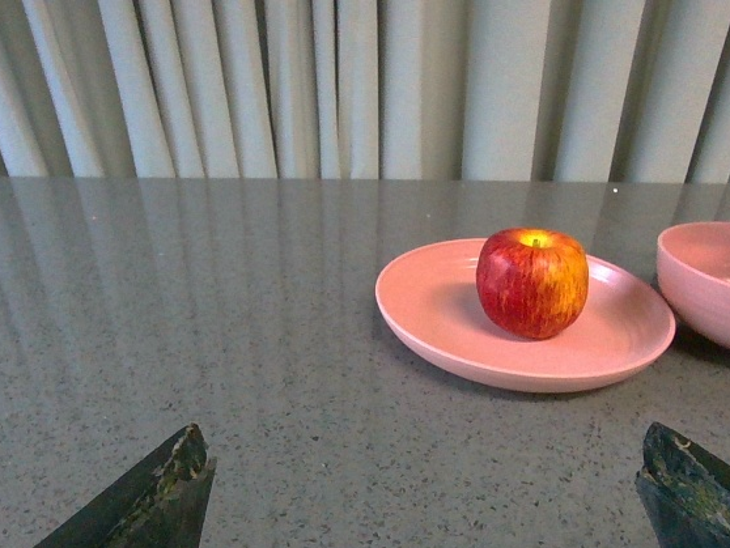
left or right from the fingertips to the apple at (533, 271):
right
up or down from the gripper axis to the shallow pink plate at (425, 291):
down
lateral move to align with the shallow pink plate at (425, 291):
right by 1.4in
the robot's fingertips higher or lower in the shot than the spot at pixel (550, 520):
higher
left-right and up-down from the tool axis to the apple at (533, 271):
right by 3.5in, down by 2.4in
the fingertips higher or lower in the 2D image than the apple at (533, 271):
lower
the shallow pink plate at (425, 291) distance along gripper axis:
10.9in
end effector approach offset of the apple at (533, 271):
8.1in
